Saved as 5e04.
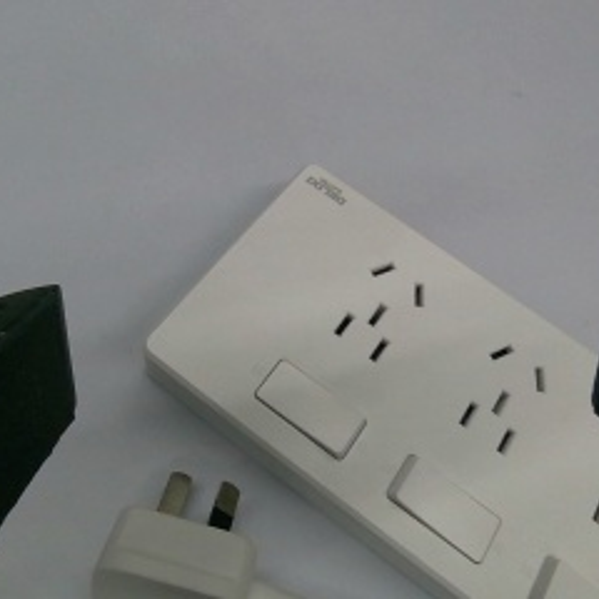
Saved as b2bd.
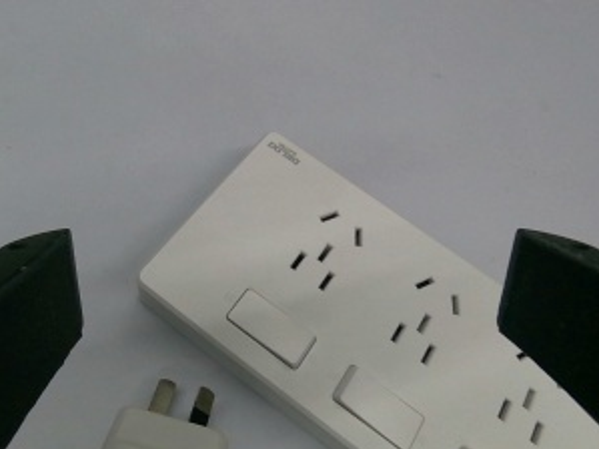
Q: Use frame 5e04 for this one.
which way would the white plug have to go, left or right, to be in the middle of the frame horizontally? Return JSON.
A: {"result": "right"}
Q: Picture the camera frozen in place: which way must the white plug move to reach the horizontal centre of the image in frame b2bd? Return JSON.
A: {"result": "right"}
